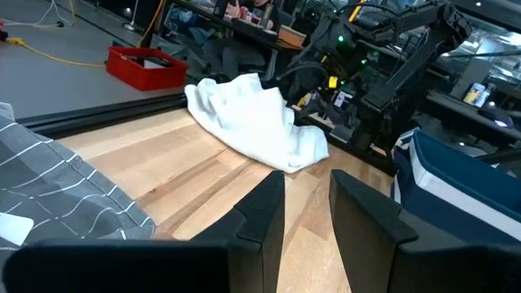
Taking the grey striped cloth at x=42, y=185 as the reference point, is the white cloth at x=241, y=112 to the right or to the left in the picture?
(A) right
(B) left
(A) right
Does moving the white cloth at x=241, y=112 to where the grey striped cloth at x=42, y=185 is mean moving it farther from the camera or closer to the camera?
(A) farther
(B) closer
(B) closer
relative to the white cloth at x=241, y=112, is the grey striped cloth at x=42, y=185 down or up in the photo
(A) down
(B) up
(A) down
